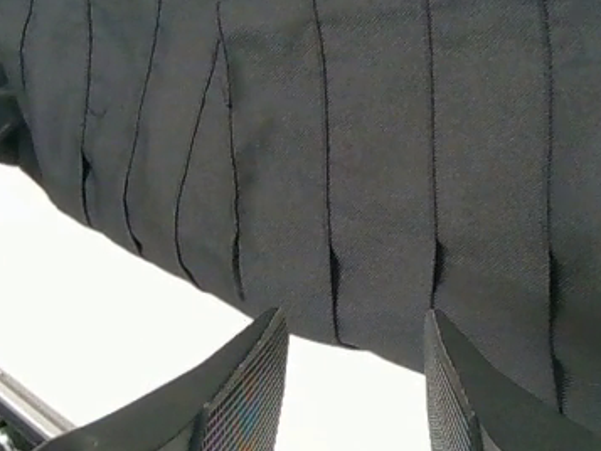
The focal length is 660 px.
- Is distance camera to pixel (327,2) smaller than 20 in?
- Yes
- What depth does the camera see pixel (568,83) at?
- 184 mm
